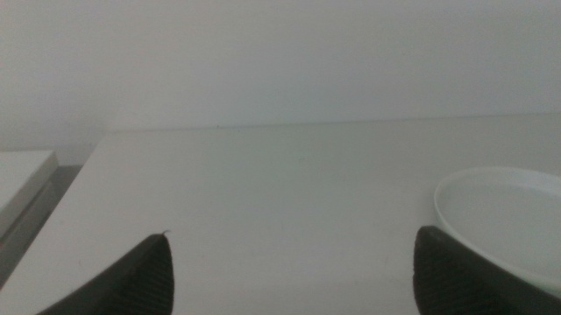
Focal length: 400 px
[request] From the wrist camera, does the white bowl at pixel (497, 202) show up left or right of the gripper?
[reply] right
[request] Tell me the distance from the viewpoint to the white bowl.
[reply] 43.6 centimetres
